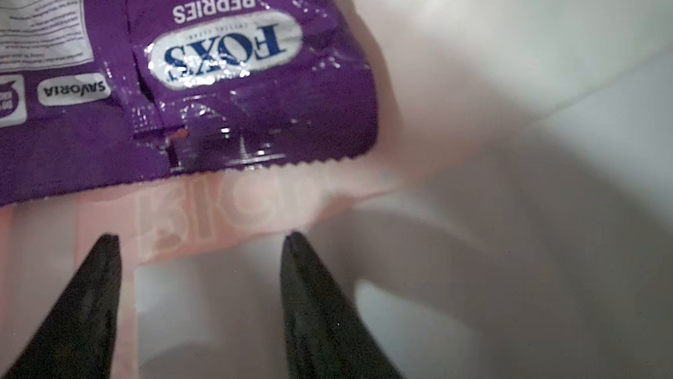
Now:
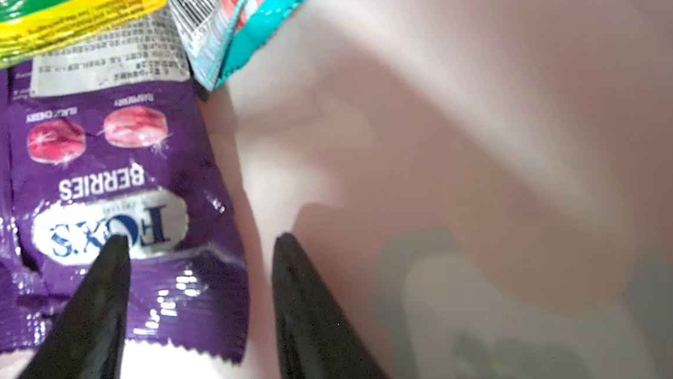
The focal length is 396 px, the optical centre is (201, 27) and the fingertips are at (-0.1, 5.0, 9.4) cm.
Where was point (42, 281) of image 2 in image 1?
[157, 110]
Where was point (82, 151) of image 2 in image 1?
out of view
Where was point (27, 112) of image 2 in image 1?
out of view
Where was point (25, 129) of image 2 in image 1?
out of view
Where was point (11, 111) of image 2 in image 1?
out of view
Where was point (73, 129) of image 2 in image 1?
out of view
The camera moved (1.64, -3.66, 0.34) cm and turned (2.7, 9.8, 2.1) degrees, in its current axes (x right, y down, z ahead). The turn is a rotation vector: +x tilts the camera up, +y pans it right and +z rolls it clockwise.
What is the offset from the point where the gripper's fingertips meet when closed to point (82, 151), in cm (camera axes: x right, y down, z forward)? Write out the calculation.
Match in image 1: out of view, so can't triangulate
Depth by eye: about 11.4 cm
Right of the camera: about -3.4 cm
Down from the camera: about 3.3 cm
From the fingertips = (right, down, depth) - fingertips = (-3.4, 3.3, 11.4) - (-0.1, 5.0, 9.4) = (-3.3, -1.7, 2.0) cm
Between the fingers? no
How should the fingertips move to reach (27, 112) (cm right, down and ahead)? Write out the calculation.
Match in image 1: out of view, so can't triangulate
Depth by eye: about 12.1 cm
Right of the camera: about -5.3 cm
Down from the camera: about 2.4 cm
From the fingertips = (right, down, depth) - fingertips = (-5.3, 2.4, 12.1) - (-0.1, 5.0, 9.4) = (-5.2, -2.6, 2.7) cm
Between the fingers? no
